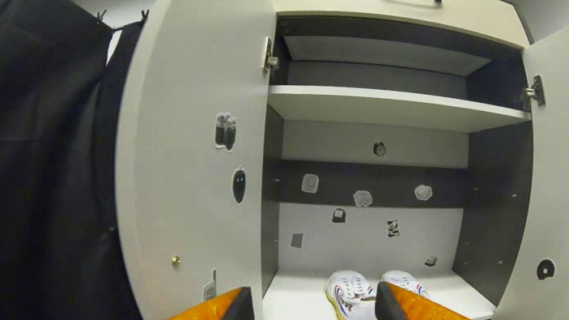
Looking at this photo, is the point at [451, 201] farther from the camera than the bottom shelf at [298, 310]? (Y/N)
Y.

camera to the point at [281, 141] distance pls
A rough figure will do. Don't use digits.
Fifty-nine centimetres.

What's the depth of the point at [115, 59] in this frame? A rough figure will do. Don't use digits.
Eighty-three centimetres.

